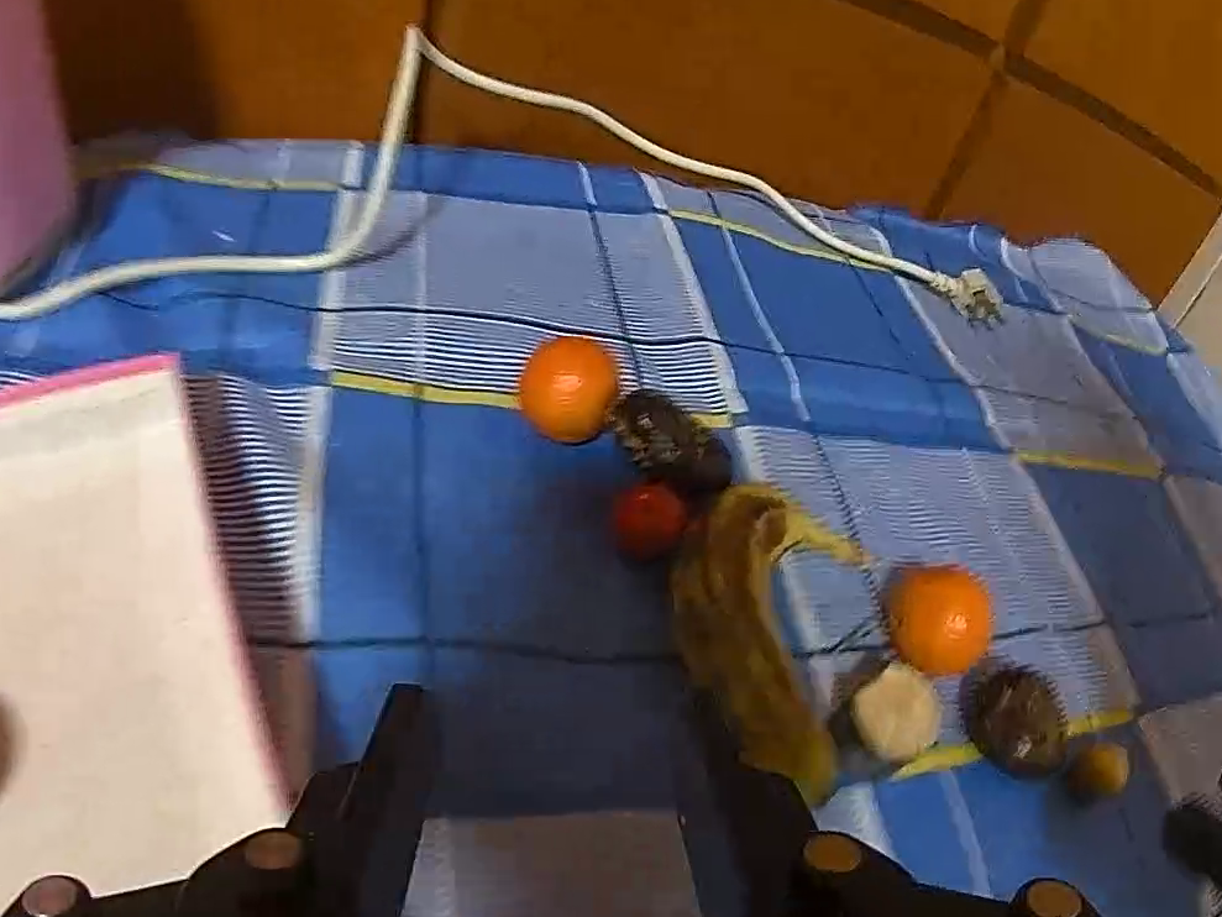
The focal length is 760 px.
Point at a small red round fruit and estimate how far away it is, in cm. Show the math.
Pixel: (653, 517)
Edges: (650, 482), (650, 560)
Apparent size = 560 - 482 = 78 px
Real size ≈ 2.6 cm
Distance = focal length * real size / apparent size = 760 * 2.6 / 78 = 25.3 cm
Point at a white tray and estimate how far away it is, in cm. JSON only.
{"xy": [21, 550], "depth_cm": 20.3}
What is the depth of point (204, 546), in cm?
19.1
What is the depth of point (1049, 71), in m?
0.41
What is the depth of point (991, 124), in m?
0.45
